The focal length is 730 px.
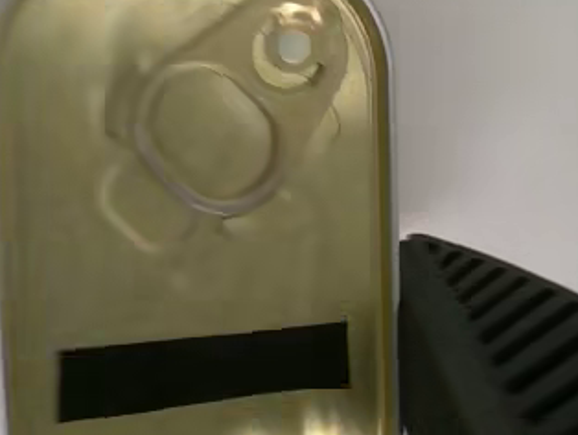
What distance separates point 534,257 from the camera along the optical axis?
0.170 metres

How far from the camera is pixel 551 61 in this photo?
0.164m

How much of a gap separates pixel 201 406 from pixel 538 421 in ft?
0.138

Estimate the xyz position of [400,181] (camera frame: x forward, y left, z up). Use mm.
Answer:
(155, -23, 8)

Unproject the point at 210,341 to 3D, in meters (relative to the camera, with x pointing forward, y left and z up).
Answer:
(0.096, 0.011, -0.017)

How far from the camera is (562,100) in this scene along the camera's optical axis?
0.546ft

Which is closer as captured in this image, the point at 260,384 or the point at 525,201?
the point at 260,384

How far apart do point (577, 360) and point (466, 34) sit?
9.0 centimetres

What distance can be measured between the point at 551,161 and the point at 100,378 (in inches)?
4.59

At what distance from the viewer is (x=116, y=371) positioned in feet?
0.306

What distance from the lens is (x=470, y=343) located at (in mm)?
91

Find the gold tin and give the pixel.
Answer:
(196, 249)

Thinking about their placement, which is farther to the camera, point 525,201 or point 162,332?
point 525,201

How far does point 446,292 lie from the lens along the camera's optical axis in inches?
4.00

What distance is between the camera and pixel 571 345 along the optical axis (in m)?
0.090

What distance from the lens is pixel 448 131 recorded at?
0.158 metres

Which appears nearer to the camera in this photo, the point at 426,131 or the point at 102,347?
the point at 102,347

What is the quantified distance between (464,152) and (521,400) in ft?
0.283
